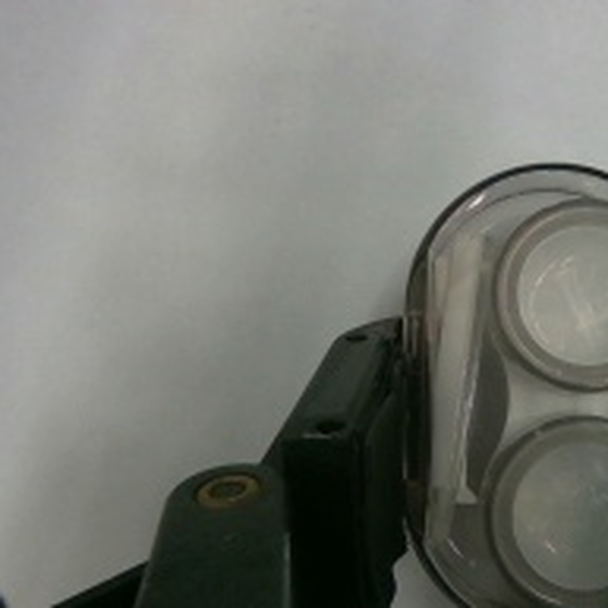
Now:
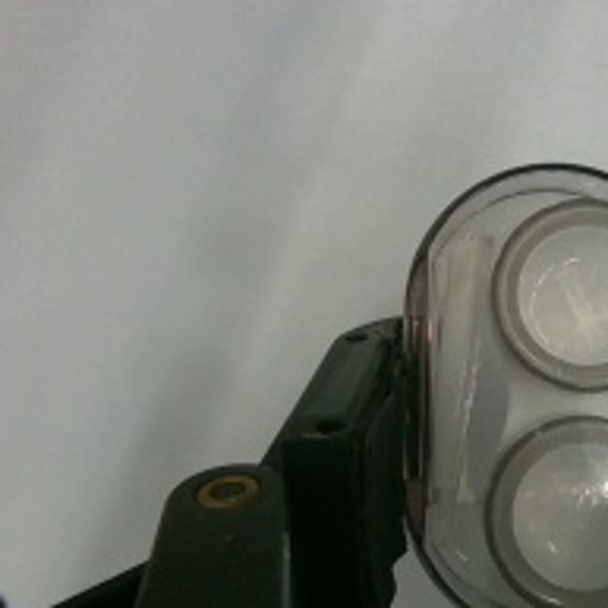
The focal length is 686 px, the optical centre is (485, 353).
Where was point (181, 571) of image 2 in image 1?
on the gripper
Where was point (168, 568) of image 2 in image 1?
on the gripper
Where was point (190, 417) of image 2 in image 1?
out of view
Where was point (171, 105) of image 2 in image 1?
out of view
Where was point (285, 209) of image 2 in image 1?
[88, 197]
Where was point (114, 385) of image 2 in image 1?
out of view
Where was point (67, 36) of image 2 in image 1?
out of view
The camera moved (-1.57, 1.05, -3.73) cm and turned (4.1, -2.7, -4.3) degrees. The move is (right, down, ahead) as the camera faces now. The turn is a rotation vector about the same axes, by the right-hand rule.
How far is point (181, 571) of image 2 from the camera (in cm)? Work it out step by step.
Match in image 1: it moves with the camera, so can't triangulate
Depth by eye ≈ 5.8 cm
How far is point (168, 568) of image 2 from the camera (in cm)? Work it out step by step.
Match in image 1: it moves with the camera, so can't triangulate
Depth by eye ≈ 5.8 cm
